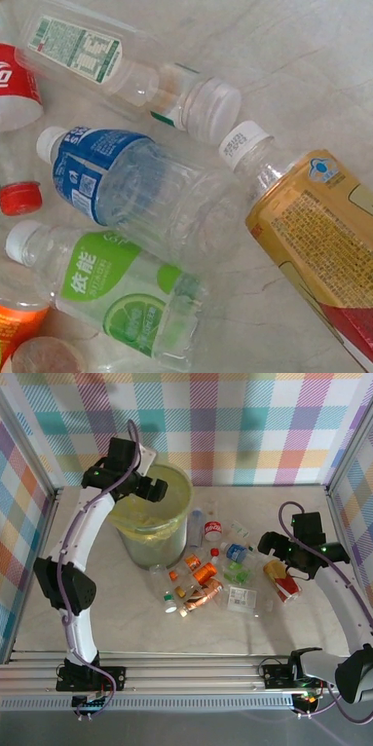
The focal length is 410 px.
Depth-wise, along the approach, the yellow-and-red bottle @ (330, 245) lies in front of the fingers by 9.7 cm.
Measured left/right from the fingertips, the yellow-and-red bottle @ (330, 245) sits 6.7 cm to the right.
